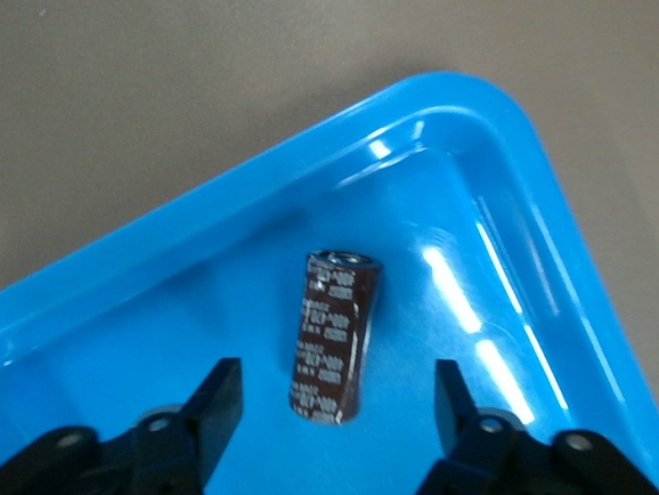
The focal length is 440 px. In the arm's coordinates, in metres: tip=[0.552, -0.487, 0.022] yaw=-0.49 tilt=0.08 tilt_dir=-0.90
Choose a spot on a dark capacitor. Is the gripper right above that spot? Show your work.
Dark capacitor: pixel (335, 337)
Going straight down, the gripper lands at: (337, 393)
Gap right in the image: about 0.000 m
Gap up in the image: about 0.023 m
Image right, in the arm's axes = (cos(yaw), sin(yaw)) = (cos(-0.49), sin(-0.49)) = (0.882, -0.471)
Image up, in the arm's axes = (-sin(yaw), cos(yaw)) = (0.471, 0.882)
Move = gap right * image right + gap up * image up = 0.000 * (0.882, -0.471) + 0.023 * (0.471, 0.882) = (0.011, 0.020) m
Goal = tip + move = (0.552, -0.487) + (0.011, 0.020) = (0.563, -0.467) m
Length of the move = sqrt(0.011^2 + 0.020^2) = 0.023 m
Lined up (within 0.02 m)? 0.023 >= 0.02, so no
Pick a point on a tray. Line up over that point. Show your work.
Tray: pixel (226, 192)
Going straight down, the gripper lands at: (337, 393)
Gap right in the image: about -0.036 m
Gap up in the image: about 0.075 m
Image right, in the arm's axes = (cos(yaw), sin(yaw)) = (cos(-0.49), sin(-0.49)) = (0.882, -0.471)
Image up, in the arm's axes = (-sin(yaw), cos(yaw)) = (0.471, 0.882)
Move = gap right * image right + gap up * image up = -0.036 * (0.882, -0.471) + 0.075 * (0.471, 0.882) = (0.004, 0.083) m
Goal = tip + move = (0.552, -0.487) + (0.004, 0.083) = (0.556, -0.404) m
Length of the move = sqrt(0.004^2 + 0.083^2) = 0.083 m
Lined up before moving (within 0.02 m)? 0.083 >= 0.02, so no
